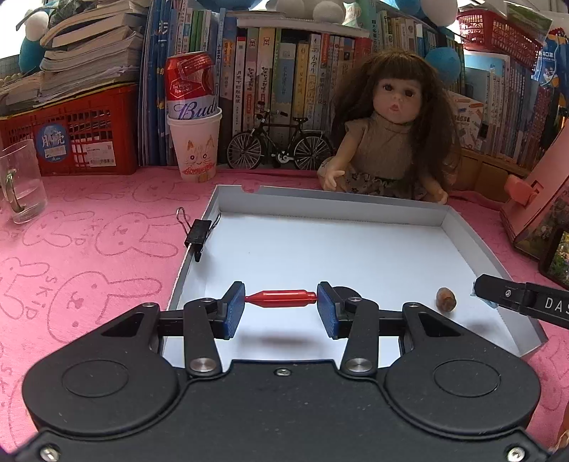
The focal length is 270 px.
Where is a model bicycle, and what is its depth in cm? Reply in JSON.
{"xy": [309, 148], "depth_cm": 41.2}
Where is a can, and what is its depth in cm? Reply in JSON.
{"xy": [188, 73], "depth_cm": 27.5}
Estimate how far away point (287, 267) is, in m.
0.235
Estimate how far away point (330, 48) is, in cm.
35.0
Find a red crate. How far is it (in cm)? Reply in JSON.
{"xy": [103, 116], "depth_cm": 32.6}
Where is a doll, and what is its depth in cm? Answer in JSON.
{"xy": [394, 130], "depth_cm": 31.6}
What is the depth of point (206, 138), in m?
0.332
